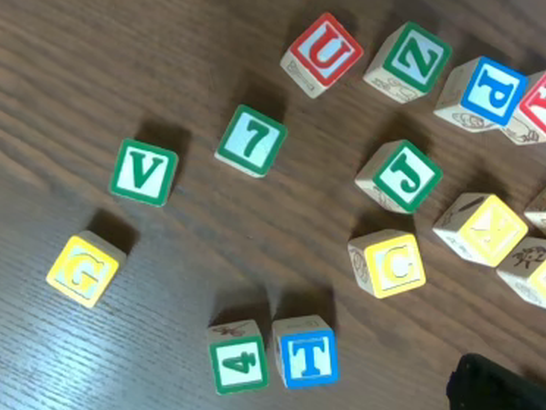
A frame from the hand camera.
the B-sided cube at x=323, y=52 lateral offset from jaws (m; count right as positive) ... +0.060
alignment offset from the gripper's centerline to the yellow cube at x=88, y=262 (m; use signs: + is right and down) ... -0.066, +0.064
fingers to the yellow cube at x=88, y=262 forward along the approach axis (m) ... 0.148
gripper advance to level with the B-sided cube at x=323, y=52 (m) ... 0.196
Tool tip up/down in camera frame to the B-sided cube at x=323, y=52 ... up
